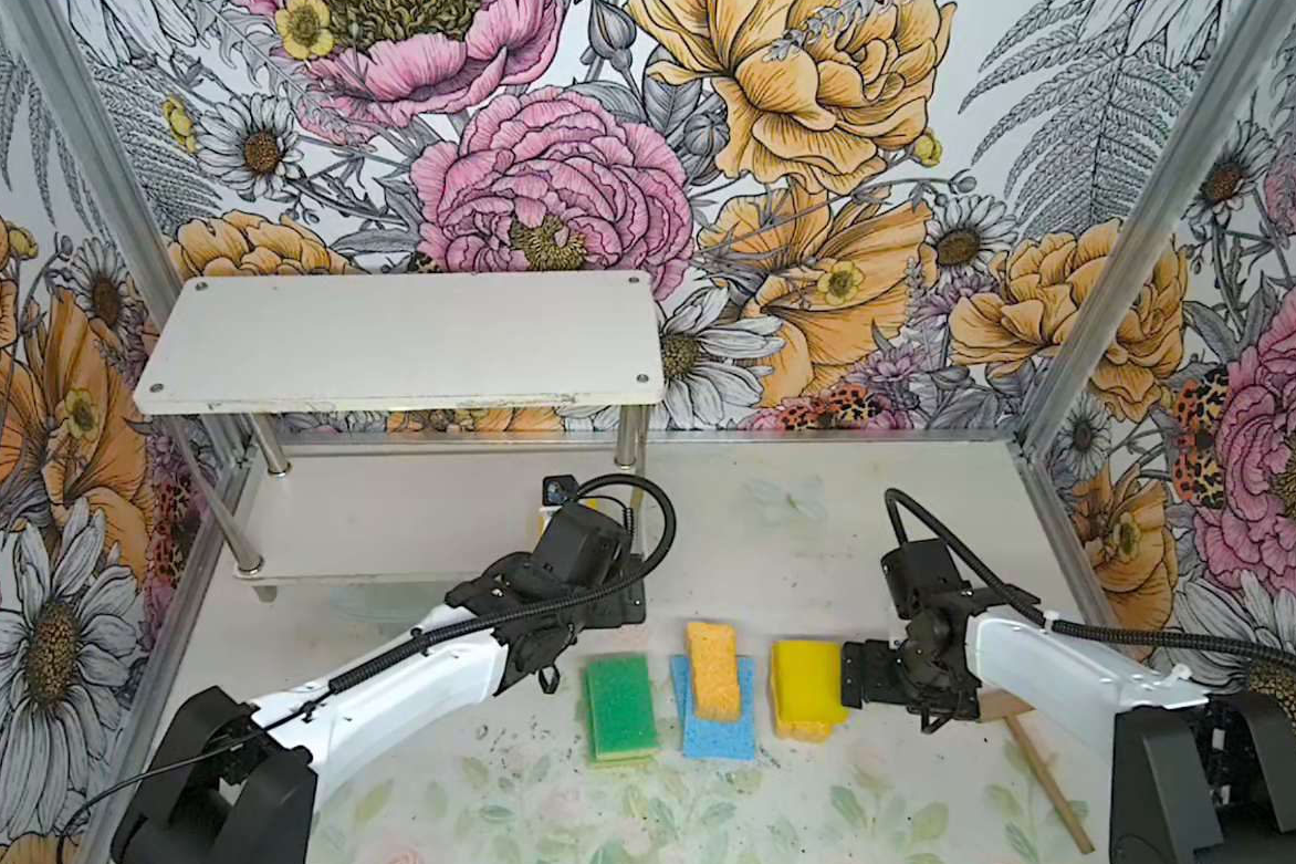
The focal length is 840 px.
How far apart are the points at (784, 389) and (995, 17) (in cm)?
50.5
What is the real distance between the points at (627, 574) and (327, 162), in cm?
59.5
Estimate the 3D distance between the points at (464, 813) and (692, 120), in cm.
79.6
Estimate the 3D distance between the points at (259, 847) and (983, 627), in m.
0.526
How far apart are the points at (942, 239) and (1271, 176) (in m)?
0.321
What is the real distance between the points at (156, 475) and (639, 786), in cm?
72.3
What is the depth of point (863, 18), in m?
0.861
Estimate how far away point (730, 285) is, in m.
1.092
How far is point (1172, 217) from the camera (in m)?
0.986
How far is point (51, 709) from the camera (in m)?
0.866
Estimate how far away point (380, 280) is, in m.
1.069
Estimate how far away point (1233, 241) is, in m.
0.907
